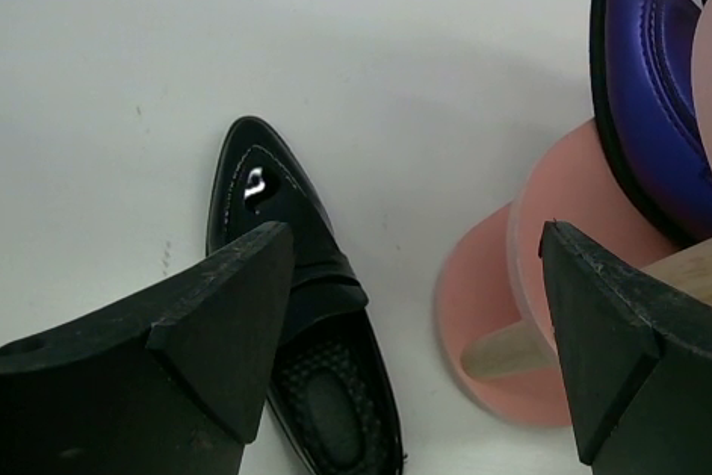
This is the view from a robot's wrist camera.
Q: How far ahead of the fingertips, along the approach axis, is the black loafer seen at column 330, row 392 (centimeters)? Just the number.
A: 5.1
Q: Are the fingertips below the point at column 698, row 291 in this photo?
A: no
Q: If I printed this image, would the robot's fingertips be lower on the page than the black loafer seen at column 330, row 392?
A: no
